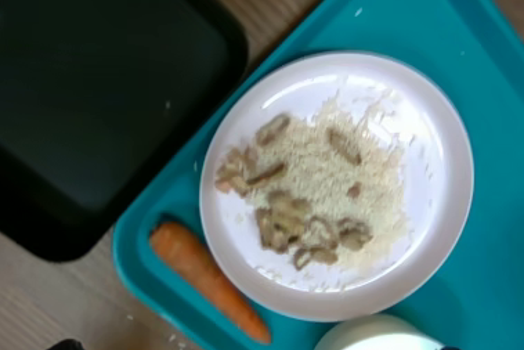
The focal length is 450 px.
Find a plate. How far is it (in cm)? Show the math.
Location: (357, 85)
Endpoints: (201, 186), (472, 186)
Span in pixels = 472 - 201 = 271 px
Real span ≈ 18.5 cm
Distance = focal length × real span / span in pixels = 450 × 18.5 / 271 = 30.7 cm
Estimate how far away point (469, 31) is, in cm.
29.6
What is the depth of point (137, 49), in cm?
28.1
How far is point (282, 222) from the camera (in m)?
0.300
